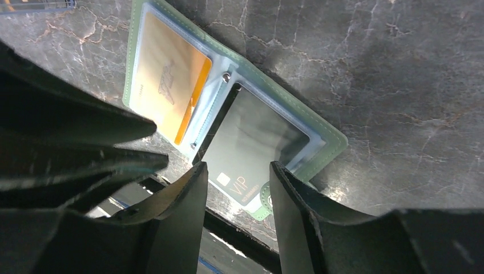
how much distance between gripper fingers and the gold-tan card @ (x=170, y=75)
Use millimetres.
80
